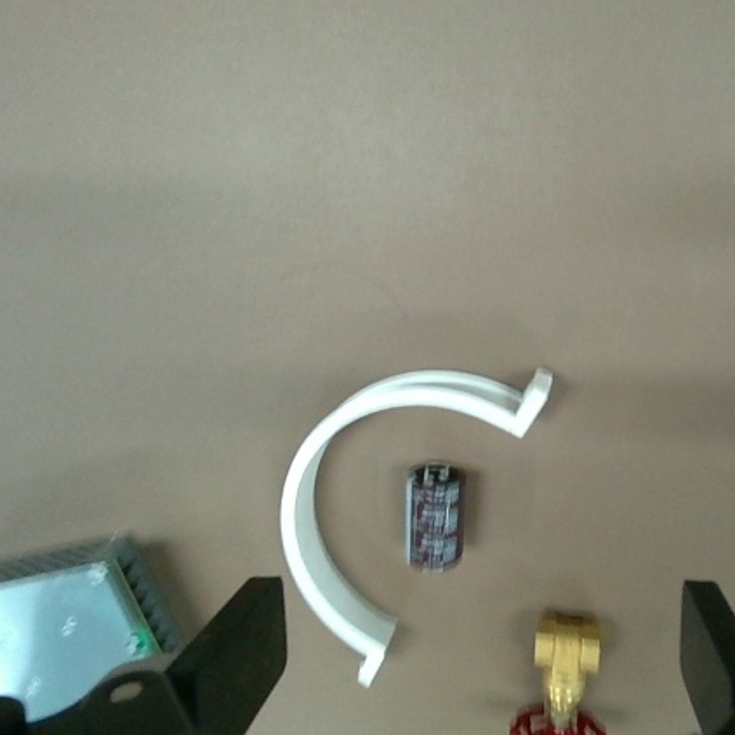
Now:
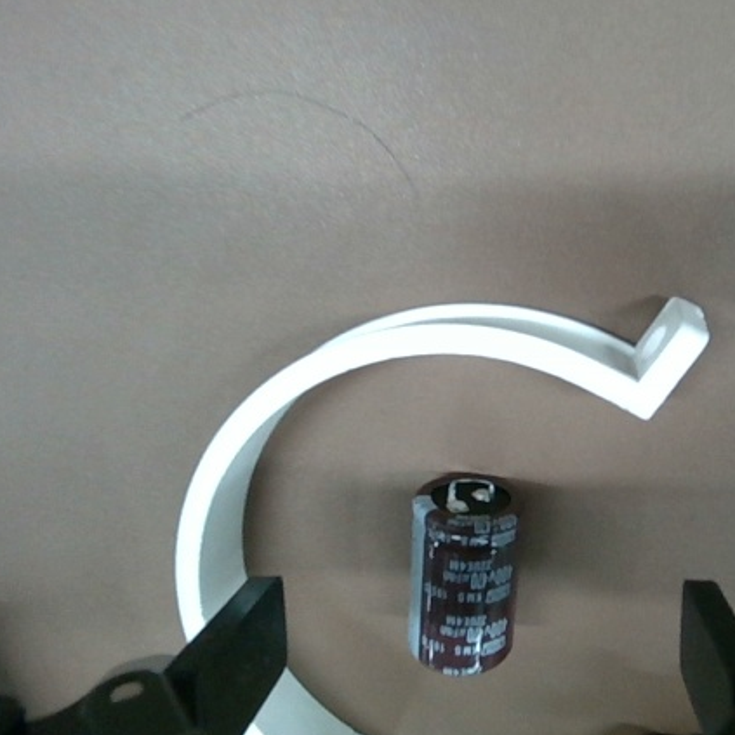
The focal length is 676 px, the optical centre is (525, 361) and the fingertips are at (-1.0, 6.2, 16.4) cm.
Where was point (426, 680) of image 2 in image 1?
[418, 581]
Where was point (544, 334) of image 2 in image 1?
[472, 390]
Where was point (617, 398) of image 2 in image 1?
[505, 426]
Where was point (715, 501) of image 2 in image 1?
[571, 479]
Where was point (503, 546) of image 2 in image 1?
[452, 502]
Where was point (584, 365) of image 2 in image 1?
[490, 409]
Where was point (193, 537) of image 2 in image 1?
[289, 504]
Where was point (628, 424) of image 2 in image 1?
[514, 439]
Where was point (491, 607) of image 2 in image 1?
[447, 535]
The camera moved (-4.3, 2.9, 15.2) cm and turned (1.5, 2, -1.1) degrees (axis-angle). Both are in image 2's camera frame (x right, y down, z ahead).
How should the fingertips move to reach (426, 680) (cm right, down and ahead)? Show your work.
Match in image 1: (418, 581)
Lens distortion: small
Without the rotation = (418, 581) rotated by (-1.5, -2, 1.1) degrees = (388, 600)
Shift in y = 600 - 680 = -80 px
Pixels from centre = 600 - 361 = 239 px
Depth = (focal length * move down - pixels from centre * move ahead) / shift = (676 * 2.9 - 239 * 15.2) / (-80) = (1960.4 - 3632.8) / (-80) = -1672.4 / (-80) = 20.9 cm
Right of the camera = (x - centre x) * depth / focal length = (426 - 525) * 20.9 / 676 = -3.1 cm
Down from the camera = (y - centre y) * depth / focal length = (680 - 361) * 20.9 / 676 = 9.9 cm
From the fingertips = (right, down, depth) - fingertips = (-3.1, 9.9, 20.9) - (-1.0, 6.2, 16.4) = (-2.1, 3.7, 4.5) cm
Is that point where the fingertips would close? no
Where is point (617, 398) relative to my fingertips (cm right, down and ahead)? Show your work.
Match in image 1: (505, 426)
Lens distortion: small
Without the rotation = (505, 426) rotated by (-1.5, -2, 1.1) degrees = (480, 443)
Shift in x = 480 - 617 = -137 px
Pixels from centre = 480 - 525 = -45 px
Depth = (focal length * move right - pixels from centre * move ahead) / shift = (676 * (-4.3) - (-45) * 15.2) / (-137) = (-2906.8 - (-684)) / (-137) = -2222.8 / (-137) = 16.2 cm
Right of the camera = (x - centre x) * depth / focal length = (617 - 525) * 16.2 / 676 = 2.2 cm
Down from the camera = (y - centre y) * depth / focal length = (398 - 361) * 16.2 / 676 = 0.9 cm
From the fingertips = (right, down, depth) - fingertips = (2.2, 0.9, 16.2) - (-1.0, 6.2, 16.4) = (3.2, -5.3, -0.2) cm
Is that point where the fingertips would close? no
